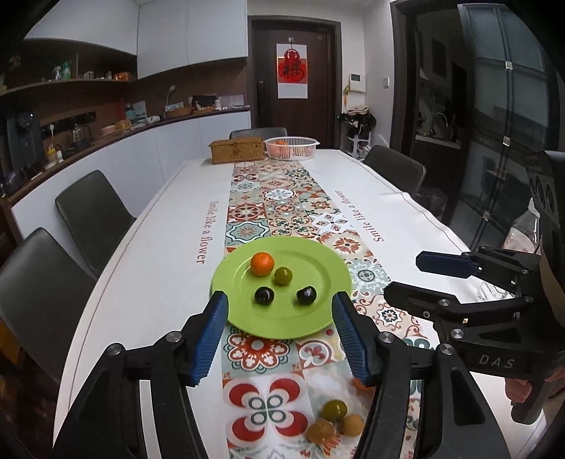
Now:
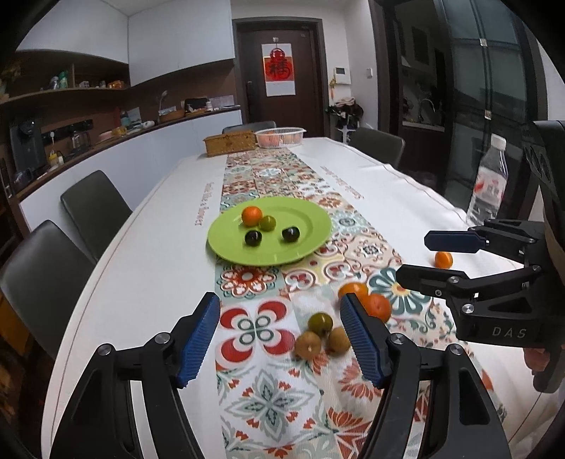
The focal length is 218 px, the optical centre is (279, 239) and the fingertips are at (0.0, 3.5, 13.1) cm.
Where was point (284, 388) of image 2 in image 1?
out of view
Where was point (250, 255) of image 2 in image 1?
[260, 320]
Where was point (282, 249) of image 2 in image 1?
[296, 313]
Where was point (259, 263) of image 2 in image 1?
[271, 335]
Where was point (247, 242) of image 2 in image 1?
[257, 301]
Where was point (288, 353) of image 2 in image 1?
[300, 436]
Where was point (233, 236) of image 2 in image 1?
[241, 288]
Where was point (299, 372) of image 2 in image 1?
[309, 452]
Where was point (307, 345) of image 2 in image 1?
[321, 436]
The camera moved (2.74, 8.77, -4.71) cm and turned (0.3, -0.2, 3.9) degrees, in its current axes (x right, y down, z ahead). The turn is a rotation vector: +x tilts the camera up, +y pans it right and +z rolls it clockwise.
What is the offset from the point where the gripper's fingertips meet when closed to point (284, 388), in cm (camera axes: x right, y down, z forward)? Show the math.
In image 1: out of view, so can't triangulate
Depth by eye ≈ 17.4 cm
Right of the camera ≈ 0.4 cm
Down from the camera ≈ 14.3 cm
From the fingertips = (right, down, depth) - fingertips = (0.4, 14.3, 17.4) - (0.0, 3.5, 13.1) = (0.4, 10.8, 4.3) cm
If I closed now, would that point be between the fingertips? no
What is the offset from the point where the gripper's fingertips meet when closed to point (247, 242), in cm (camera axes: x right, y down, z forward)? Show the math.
In image 1: (257, 301)
Lens distortion: small
Without the rotation = (257, 301) rotated by (-0.3, 0.2, -3.9) degrees = (262, 304)
Shift in y = 304 - 242 = 62 px
Pixels from centre = 304 - 239 = 65 px
Depth = (focal length × move down - pixels from centre × move ahead) / shift = (218 × 8.77 - 65 × (-4.71)) / 62 = (1911.86 - (-306.15)) / 62 = 2218.01 / 62 = 35.8 cm
Right of the camera = (x - centre x) × depth / focal length = (247 - 279) × 35.8 / 218 = -5.3 cm
Down from the camera = (y - centre y) × depth / focal length = (242 - 239) × 35.8 / 218 = 0.5 cm
From the fingertips = (right, down, depth) - fingertips = (-5.3, 0.5, 35.8) - (0.0, 3.5, 13.1) = (-5.3, -3.0, 22.7) cm
If I closed now, would that point be between the fingertips? no
